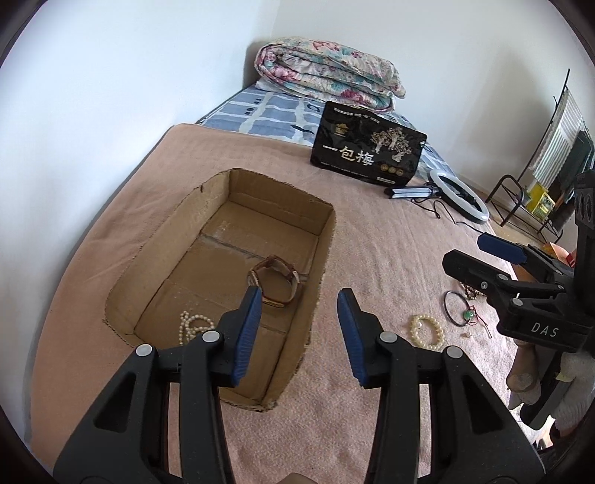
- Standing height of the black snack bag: 13.7 cm.
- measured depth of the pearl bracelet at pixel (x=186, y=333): 20.1 cm.
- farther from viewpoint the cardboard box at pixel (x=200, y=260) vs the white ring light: The white ring light.
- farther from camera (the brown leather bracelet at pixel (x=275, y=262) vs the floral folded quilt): The floral folded quilt.
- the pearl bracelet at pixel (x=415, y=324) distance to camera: 27.4 cm.
